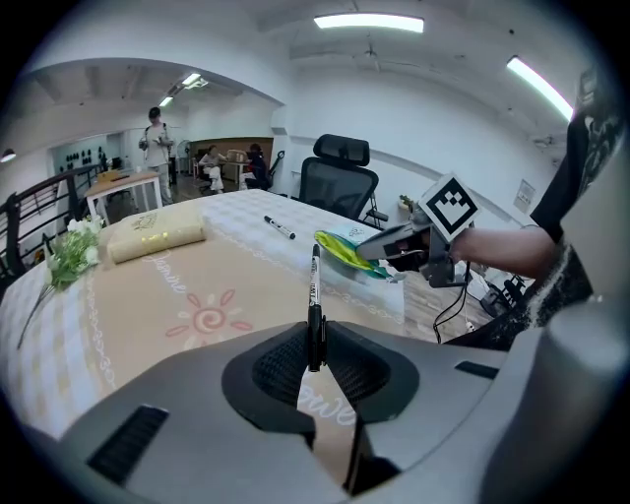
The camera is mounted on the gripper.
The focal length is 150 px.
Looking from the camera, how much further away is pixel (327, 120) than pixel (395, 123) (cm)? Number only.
44

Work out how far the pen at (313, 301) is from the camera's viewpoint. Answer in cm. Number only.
13

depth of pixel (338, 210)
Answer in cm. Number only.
100

